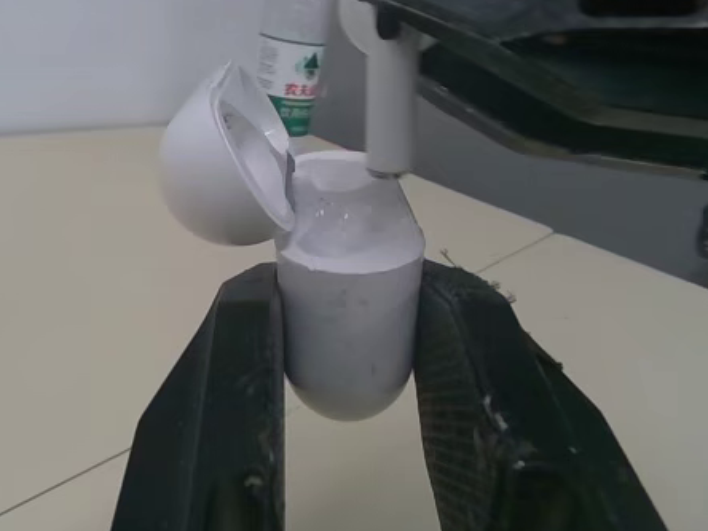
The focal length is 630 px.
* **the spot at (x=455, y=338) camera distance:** 7.3 centimetres
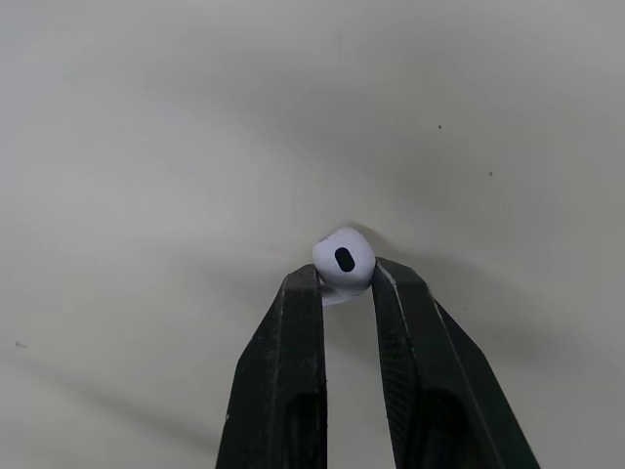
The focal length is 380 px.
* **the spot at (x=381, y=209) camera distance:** 10.4 centimetres
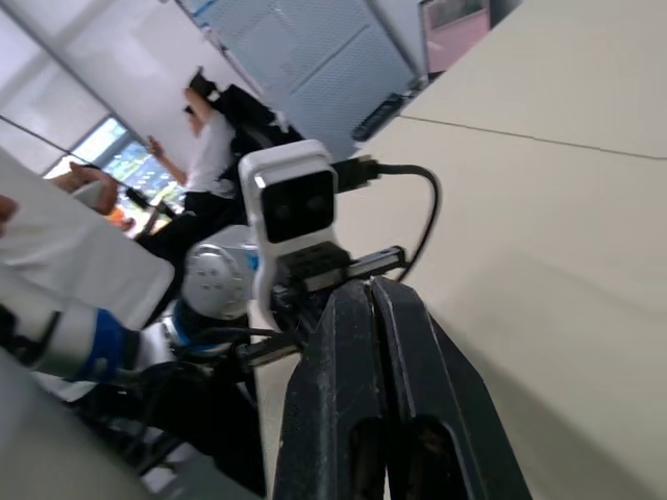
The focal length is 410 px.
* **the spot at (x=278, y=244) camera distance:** 22.5 centimetres
